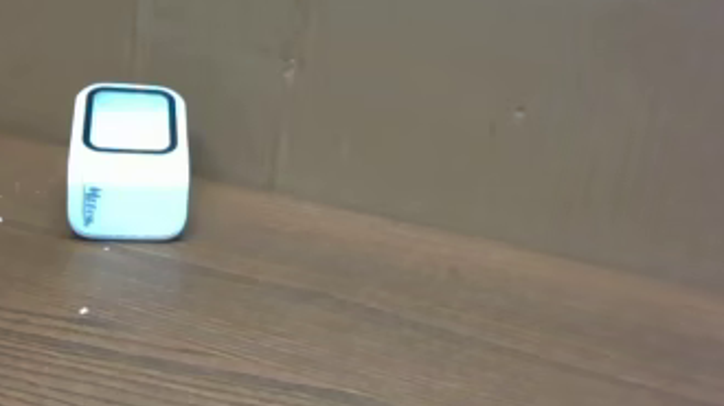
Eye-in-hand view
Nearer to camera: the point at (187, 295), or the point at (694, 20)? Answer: the point at (187, 295)
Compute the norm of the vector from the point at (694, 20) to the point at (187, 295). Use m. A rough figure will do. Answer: 0.41m
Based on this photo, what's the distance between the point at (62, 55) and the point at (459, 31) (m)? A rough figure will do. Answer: 0.37m
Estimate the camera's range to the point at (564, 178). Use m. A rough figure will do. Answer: 0.61m
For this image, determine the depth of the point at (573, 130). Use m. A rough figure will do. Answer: 0.59m
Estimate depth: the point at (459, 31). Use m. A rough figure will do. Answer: 0.58m
